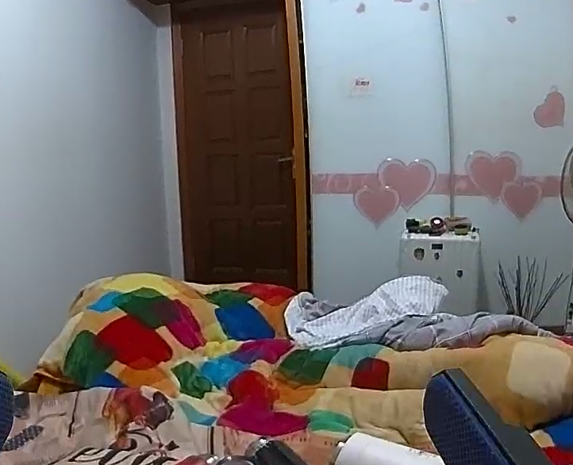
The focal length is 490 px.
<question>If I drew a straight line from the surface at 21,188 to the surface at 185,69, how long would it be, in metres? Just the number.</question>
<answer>1.648</answer>
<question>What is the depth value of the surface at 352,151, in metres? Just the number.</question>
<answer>2.397</answer>
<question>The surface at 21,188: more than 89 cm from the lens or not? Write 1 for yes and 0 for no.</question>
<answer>1</answer>
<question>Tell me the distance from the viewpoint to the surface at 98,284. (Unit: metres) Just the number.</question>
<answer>1.369</answer>
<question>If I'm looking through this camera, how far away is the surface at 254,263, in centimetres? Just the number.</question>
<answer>323.8</answer>
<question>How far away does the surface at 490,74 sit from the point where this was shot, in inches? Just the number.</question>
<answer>85.9</answer>
